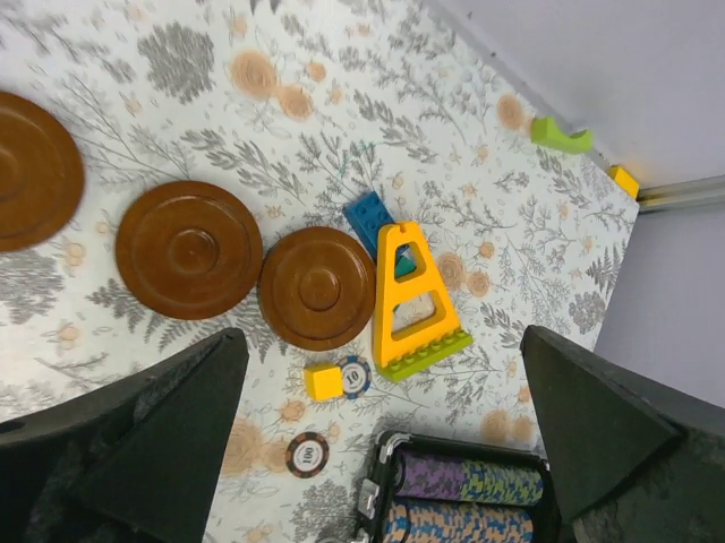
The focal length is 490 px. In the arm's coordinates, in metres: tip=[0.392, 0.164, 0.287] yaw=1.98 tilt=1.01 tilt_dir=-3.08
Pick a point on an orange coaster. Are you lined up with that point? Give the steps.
Orange coaster: pixel (316, 283)
Where the gripper would land, going straight down: (223, 314)
Error right in the image ≈ 0.081 m
Error up in the image ≈ 0.026 m
Image right, in the arm's axes = (cos(yaw), sin(yaw)) = (cos(1.98), sin(1.98)) = (-0.398, 0.917)
Image up, in the arm's axes = (-sin(yaw), cos(yaw)) = (-0.917, -0.398)
Move = error right × image right + error up × image up = 0.081 × (-0.398, 0.917) + 0.026 × (-0.917, -0.398) = (-0.056, 0.064) m
Target = tip + move = (0.392, 0.164) + (-0.056, 0.064) = (0.336, 0.228) m
Distance to move = √((-0.056)² + 0.064²) = 0.085 m
Lined up (within 0.02 m)? 0.085 ≥ 0.02, so no
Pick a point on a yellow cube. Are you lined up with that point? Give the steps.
Yellow cube: pixel (323, 376)
Where the gripper would land, going straight down: (223, 314)
Error right in the image ≈ 0.080 m
Error up in the image ≈ -0.053 m
Image right, in the arm's axes = (cos(yaw), sin(yaw)) = (cos(1.98), sin(1.98)) = (-0.398, 0.917)
Image up, in the arm's axes = (-sin(yaw), cos(yaw)) = (-0.917, -0.398)
Move = error right × image right + error up × image up = 0.080 × (-0.398, 0.917) + (-0.053) × (-0.917, -0.398) = (0.017, 0.094) m
Target = tip + move = (0.392, 0.164) + (0.017, 0.094) = (0.409, 0.258) m
Distance to move = √(0.017² + 0.094²) = 0.096 m
Lined up (within 0.02 m)? 0.096 ≥ 0.02, so no
